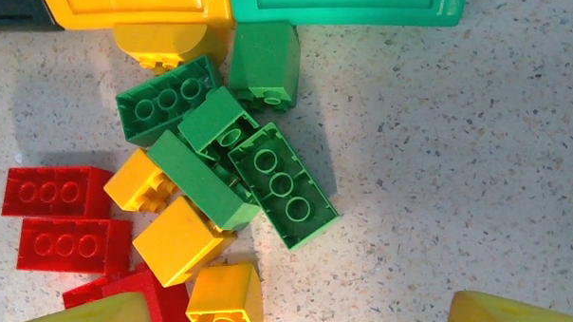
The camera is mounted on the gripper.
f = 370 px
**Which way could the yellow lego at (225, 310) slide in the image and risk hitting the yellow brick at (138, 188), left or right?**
left

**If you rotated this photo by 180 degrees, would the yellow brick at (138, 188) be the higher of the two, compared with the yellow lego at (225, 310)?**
no

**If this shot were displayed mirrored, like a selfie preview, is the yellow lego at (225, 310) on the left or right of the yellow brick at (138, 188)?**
left

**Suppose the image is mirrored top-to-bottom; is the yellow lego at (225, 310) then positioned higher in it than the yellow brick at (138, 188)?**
yes

